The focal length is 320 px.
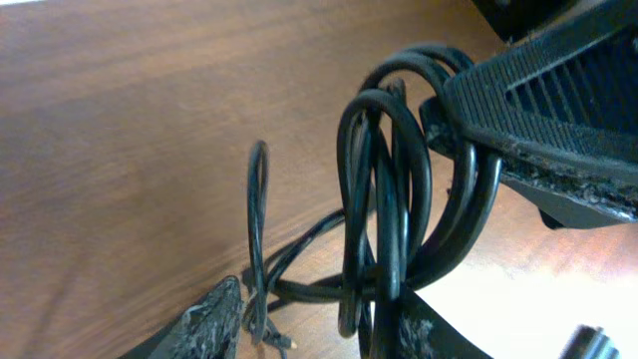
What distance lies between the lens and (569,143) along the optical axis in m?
0.080

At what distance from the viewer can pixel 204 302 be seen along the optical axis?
0.075 meters

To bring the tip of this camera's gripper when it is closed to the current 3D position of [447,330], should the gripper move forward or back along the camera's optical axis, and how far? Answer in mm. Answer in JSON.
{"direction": "back", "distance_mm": 32}

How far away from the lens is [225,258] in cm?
34.8

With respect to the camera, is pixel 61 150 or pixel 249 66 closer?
pixel 61 150

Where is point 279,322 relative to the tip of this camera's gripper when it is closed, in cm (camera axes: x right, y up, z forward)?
(-4.1, -11.7, 24.7)

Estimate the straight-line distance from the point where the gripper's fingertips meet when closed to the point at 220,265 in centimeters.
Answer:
27.6

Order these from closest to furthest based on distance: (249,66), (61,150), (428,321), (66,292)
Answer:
(428,321) → (66,292) → (61,150) → (249,66)

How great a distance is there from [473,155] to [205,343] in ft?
0.255

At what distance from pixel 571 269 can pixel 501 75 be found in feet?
1.903

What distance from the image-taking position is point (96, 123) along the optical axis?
1.175 feet

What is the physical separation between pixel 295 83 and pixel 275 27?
106 mm

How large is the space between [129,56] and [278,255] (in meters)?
0.311

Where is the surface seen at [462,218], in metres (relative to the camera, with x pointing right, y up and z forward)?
(0.041, -0.011, 0.092)

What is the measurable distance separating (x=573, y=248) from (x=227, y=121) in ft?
1.907

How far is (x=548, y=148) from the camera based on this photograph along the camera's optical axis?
0.080 metres

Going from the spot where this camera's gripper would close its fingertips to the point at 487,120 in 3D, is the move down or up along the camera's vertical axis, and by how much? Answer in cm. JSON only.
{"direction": "up", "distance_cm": 4.9}

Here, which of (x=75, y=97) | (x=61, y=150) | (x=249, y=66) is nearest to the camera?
(x=61, y=150)

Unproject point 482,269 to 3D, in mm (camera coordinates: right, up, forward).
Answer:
(230, -126, 454)

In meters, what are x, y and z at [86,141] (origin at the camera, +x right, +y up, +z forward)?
(-0.253, 0.042, 0.348)

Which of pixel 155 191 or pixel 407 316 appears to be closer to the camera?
pixel 407 316

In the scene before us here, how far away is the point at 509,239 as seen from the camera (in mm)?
491

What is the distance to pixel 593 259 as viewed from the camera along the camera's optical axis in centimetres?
53.5

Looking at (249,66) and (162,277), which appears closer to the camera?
(162,277)

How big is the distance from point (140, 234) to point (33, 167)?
0.125m

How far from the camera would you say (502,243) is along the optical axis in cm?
48.3

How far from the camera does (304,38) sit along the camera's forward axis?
512 millimetres
